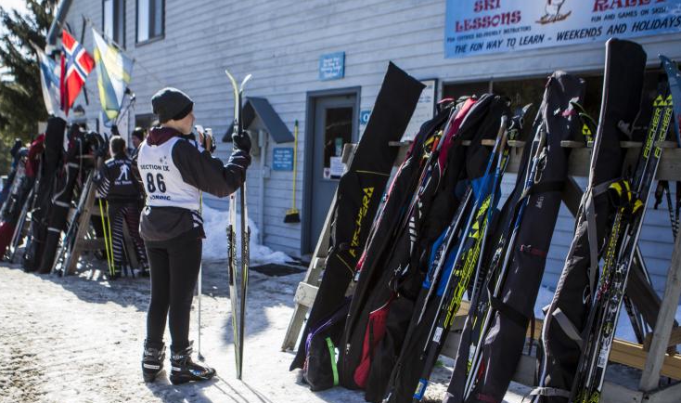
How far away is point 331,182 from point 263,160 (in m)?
1.54

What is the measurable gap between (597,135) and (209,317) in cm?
388

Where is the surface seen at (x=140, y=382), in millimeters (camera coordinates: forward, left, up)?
(3541, 1357, -1226)

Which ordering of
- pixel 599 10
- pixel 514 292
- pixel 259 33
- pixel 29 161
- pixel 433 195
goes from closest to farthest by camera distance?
pixel 514 292 → pixel 433 195 → pixel 599 10 → pixel 29 161 → pixel 259 33

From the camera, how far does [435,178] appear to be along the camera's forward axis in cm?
331

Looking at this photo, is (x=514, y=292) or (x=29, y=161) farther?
(x=29, y=161)

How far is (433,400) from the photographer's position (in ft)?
11.0

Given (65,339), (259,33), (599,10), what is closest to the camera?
(65,339)

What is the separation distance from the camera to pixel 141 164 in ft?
11.3

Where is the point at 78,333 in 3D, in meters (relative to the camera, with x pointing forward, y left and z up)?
(4.51, 2.25, -1.14)

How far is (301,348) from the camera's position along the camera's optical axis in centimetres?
366

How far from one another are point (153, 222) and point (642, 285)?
117 inches

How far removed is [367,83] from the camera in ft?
24.6

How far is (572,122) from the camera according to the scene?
2893 millimetres

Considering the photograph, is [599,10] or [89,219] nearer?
[599,10]

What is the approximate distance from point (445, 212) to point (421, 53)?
4.07m

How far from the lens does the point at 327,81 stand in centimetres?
804

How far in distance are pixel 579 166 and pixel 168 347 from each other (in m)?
3.34

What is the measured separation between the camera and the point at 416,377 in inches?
123

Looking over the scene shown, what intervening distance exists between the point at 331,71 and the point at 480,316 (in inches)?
226

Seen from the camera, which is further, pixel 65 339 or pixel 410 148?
pixel 65 339

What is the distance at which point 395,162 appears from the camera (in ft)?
12.6

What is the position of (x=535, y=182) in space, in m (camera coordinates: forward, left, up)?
(2.87, -1.07, 0.10)
